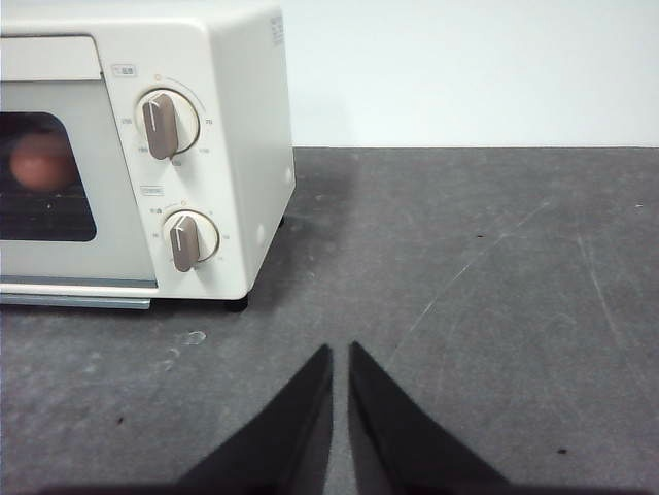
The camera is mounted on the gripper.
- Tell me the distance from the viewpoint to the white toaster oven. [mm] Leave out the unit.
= 278
